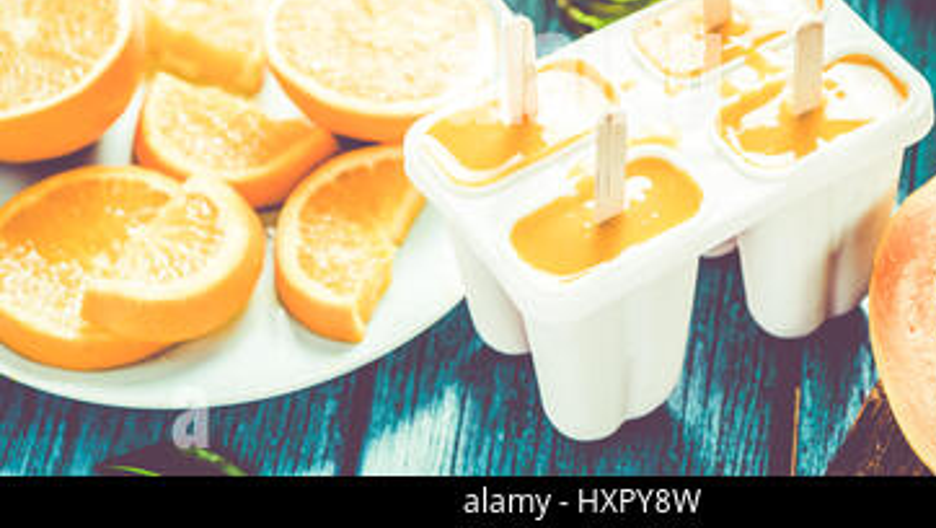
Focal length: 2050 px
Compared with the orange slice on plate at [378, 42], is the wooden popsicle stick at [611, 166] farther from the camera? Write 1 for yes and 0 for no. 0
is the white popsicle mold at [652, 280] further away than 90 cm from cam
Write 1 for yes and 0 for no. 0
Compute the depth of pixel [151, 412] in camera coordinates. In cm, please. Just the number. 69.8
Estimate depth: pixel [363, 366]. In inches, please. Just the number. 27.7
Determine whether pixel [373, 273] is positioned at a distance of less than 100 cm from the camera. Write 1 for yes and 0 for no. 1
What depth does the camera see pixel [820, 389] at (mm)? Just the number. 701
